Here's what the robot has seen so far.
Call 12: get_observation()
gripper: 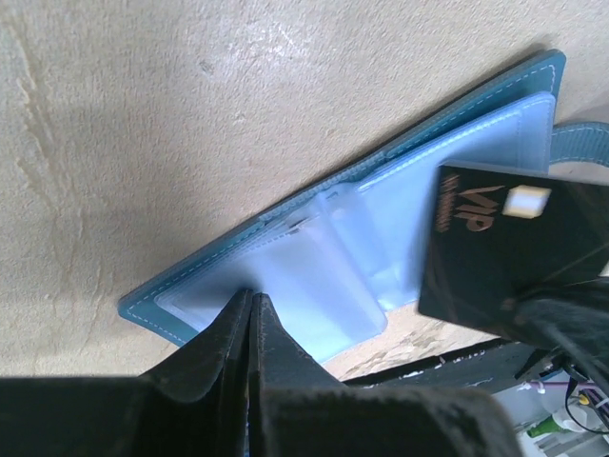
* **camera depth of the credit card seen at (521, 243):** 0.140 metres.
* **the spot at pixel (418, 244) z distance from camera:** 0.160 metres.
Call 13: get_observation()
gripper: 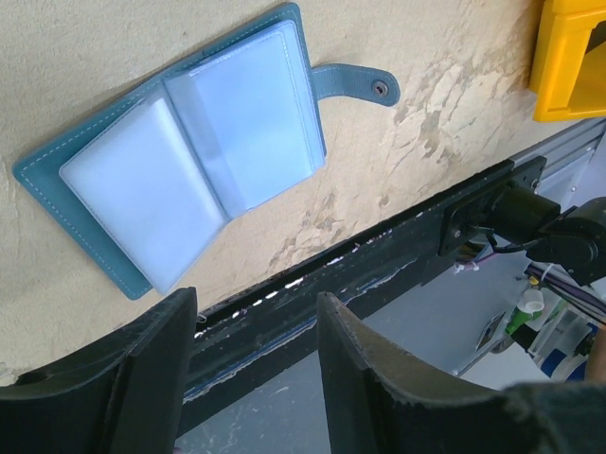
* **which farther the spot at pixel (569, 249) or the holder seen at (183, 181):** The spot at pixel (569, 249).
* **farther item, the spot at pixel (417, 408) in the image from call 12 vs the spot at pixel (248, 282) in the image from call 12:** The spot at pixel (248, 282) in the image from call 12.
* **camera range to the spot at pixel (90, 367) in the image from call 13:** 0.074 metres.
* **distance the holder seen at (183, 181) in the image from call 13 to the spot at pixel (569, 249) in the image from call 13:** 0.396 metres.
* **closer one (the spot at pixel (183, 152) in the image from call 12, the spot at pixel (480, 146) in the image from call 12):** The spot at pixel (183, 152) in the image from call 12.
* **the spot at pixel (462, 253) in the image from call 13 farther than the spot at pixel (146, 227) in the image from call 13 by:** 0.346 metres.
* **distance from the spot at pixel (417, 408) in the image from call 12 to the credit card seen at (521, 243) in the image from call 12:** 0.125 metres.
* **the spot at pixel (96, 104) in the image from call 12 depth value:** 0.085 metres.
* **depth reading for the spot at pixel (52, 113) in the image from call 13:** 0.167 metres.
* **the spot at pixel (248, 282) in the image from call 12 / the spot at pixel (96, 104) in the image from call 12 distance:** 0.077 metres.
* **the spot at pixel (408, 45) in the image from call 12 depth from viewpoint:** 0.107 metres.
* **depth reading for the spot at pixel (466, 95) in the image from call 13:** 0.368 metres.
